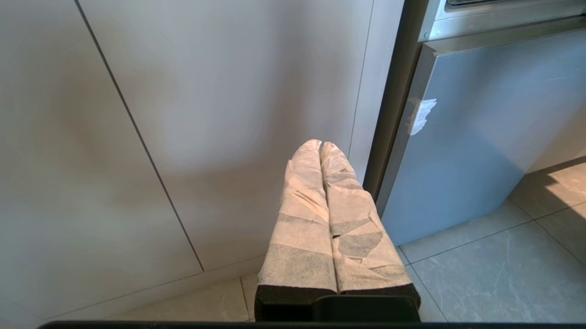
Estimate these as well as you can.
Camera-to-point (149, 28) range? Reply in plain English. The estimated depth of point (149, 28) from the camera is 16.8 inches.
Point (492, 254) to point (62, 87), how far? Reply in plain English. A string stretched from point (492, 254) to point (62, 87) would measure 53.5 inches.
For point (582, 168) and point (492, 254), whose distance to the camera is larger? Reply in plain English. Ranking point (582, 168) and point (492, 254) by depth, the farther comes out as point (582, 168).
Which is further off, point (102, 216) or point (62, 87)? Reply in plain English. Of point (102, 216) and point (62, 87), the one sitting further away is point (102, 216).
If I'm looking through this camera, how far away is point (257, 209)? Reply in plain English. Seen from the camera, point (257, 209) lies at a depth of 31.4 inches.
